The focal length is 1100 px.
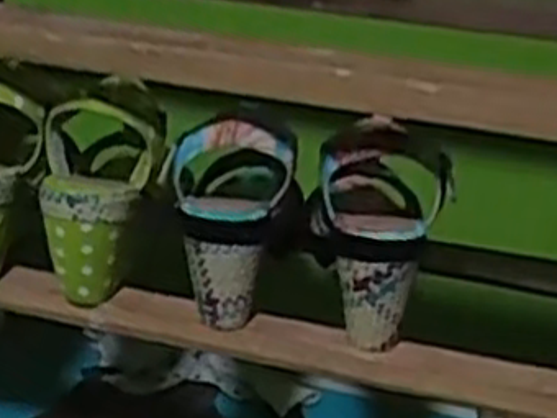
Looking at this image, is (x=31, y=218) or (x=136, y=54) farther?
(x=31, y=218)

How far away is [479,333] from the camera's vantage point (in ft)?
3.194

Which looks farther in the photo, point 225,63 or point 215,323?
point 215,323

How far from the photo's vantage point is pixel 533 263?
0.840 meters

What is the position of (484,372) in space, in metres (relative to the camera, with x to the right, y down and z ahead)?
(0.129, 0.103, 0.699)

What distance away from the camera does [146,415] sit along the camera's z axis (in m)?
1.000

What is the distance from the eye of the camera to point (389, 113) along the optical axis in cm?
63.1

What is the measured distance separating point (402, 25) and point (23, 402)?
0.552m

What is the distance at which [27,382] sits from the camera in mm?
1048

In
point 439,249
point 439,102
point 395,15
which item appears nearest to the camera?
point 439,102

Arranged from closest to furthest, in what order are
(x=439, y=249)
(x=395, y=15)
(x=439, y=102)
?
(x=439, y=102) → (x=395, y=15) → (x=439, y=249)

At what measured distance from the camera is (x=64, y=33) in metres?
0.646

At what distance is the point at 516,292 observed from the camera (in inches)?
33.81

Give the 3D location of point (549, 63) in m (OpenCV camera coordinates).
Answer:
(0.160, -0.086, 0.670)

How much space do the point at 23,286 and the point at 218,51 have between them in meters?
0.244

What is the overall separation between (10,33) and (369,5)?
0.220 m

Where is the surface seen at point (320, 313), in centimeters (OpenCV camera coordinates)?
(3.0, 7.6, 79.9)

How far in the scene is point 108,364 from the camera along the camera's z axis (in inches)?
42.04

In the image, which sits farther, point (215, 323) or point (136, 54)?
point (215, 323)

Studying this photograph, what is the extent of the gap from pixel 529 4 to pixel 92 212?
0.291m

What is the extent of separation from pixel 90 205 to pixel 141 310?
89 mm

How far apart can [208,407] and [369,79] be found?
508 mm

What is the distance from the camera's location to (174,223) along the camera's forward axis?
71.1 cm
